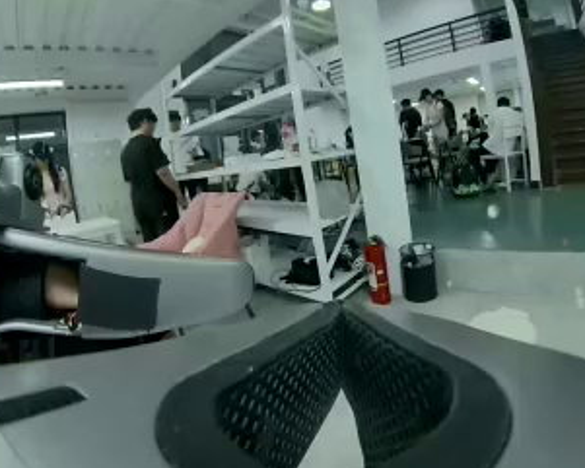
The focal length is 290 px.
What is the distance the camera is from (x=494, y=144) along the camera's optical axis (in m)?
2.677

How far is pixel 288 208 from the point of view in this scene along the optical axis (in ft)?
7.226

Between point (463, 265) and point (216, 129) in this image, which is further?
point (216, 129)

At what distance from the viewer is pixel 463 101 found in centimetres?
588.3

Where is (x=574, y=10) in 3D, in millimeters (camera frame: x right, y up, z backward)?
(6046, 4558, -3303)

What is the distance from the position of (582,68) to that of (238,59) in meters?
5.372

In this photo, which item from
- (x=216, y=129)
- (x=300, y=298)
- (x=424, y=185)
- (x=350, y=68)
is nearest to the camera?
(x=350, y=68)

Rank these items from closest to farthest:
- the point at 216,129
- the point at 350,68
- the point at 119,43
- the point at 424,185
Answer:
the point at 350,68
the point at 216,129
the point at 119,43
the point at 424,185

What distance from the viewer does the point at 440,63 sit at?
571.0 centimetres

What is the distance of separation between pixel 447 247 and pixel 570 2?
723.0 centimetres

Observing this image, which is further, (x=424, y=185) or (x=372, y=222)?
(x=424, y=185)

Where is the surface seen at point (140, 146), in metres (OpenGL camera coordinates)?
(-1.289, 0.672, -2.316)

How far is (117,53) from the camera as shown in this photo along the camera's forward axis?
10.708 ft

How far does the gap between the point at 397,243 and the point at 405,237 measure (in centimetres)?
8.6

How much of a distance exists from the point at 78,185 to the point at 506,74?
29.205 feet

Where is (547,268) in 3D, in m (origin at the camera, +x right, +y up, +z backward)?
(1.400, -0.277, -1.313)

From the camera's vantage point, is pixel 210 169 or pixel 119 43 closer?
pixel 210 169

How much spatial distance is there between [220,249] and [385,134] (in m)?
1.236

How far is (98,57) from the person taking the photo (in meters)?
3.126

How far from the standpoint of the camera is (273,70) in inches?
88.26

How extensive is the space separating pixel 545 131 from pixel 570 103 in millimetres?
1383

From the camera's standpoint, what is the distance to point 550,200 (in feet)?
6.541

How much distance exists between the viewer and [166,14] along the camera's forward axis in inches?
100.03
